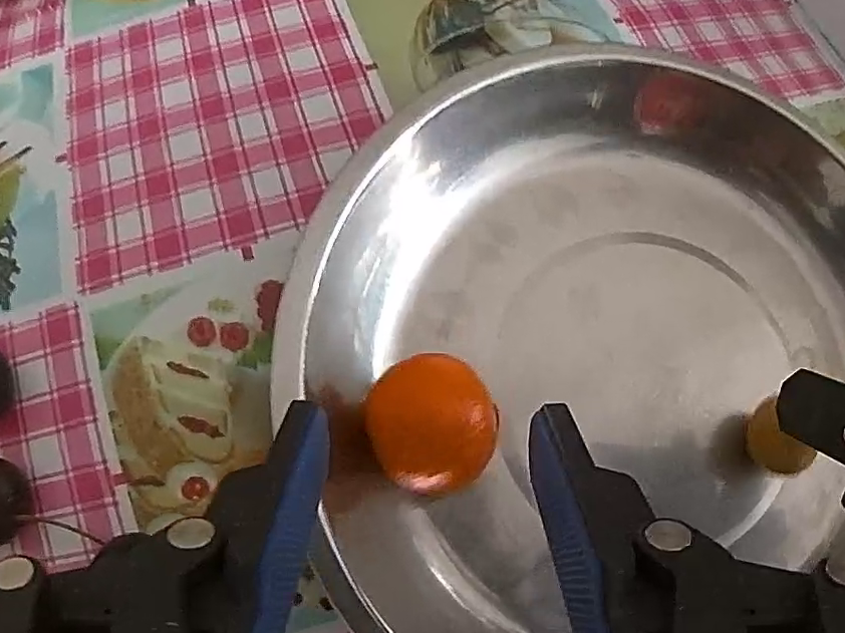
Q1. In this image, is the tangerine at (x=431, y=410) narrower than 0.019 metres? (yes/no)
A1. no

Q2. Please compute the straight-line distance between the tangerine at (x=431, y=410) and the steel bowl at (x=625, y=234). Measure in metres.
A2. 0.103

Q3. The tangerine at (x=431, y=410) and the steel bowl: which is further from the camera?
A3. steel bowl

